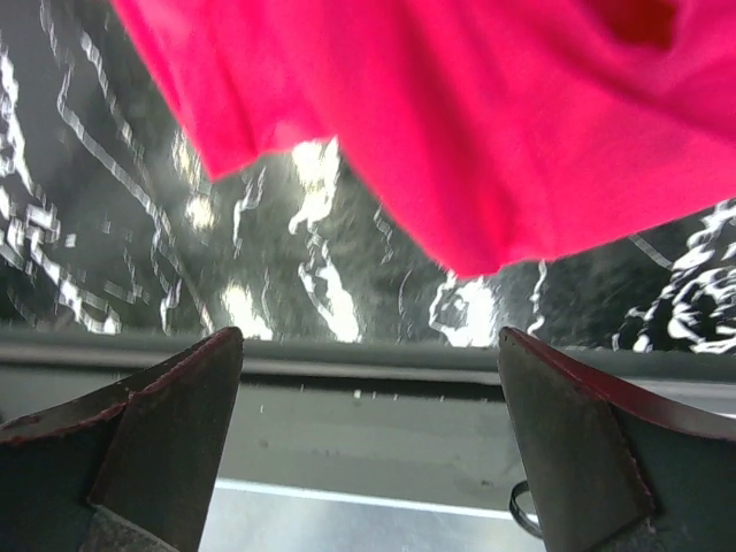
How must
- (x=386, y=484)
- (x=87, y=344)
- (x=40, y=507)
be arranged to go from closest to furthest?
(x=40, y=507)
(x=87, y=344)
(x=386, y=484)

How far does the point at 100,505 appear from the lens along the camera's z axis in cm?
7.4

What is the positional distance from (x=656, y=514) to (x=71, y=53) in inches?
8.82

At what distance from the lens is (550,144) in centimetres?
12.7

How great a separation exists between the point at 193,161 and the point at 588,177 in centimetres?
15.2

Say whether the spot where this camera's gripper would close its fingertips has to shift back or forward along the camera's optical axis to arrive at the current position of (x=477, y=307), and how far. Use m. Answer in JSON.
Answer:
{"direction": "forward", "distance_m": 0.063}

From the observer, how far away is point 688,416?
0.251 ft

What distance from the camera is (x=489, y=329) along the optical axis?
21.9 centimetres

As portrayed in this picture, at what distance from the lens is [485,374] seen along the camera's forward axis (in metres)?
0.239

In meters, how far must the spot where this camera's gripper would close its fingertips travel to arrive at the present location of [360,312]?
0.078

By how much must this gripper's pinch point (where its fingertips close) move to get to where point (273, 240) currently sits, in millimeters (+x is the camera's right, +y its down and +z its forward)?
(-44, -38, 59)

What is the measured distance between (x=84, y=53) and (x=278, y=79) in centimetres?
7.8

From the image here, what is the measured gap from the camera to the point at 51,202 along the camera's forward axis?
0.217 meters

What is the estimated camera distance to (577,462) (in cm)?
9.4

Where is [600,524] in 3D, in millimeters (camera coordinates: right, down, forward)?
(43, 46, 84)

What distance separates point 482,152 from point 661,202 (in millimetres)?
59

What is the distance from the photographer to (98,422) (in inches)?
3.00

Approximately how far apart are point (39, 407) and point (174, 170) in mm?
267

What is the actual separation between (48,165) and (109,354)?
13.4cm

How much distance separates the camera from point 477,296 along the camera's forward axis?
20.8 cm

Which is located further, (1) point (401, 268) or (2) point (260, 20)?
(1) point (401, 268)

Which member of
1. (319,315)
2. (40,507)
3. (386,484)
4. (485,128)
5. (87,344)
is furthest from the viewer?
(386,484)

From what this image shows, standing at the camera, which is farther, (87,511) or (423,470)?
(423,470)

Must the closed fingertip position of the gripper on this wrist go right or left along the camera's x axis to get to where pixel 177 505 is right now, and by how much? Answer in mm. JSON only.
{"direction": "left", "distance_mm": 43}

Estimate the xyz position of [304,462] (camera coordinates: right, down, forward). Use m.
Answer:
(-0.049, 0.130, 0.320)

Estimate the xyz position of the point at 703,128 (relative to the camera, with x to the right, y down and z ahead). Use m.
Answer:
(0.089, -0.041, 0.120)

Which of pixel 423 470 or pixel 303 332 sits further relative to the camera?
pixel 423 470
